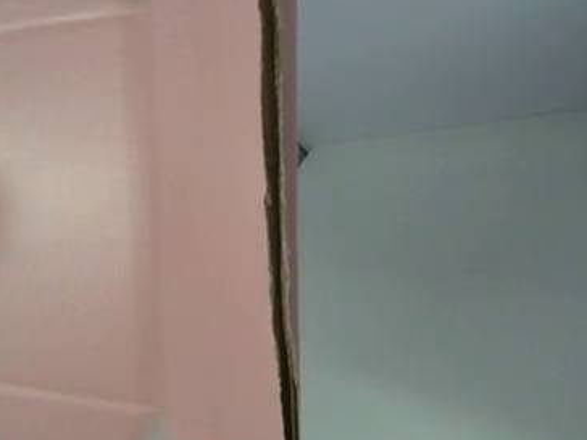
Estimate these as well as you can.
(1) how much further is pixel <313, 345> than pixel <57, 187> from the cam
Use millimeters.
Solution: 436 mm.
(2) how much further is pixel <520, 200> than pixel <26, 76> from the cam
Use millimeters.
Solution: 399 mm.
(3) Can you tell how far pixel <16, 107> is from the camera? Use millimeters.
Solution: 154 mm.
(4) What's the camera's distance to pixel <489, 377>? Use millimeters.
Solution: 430 mm.
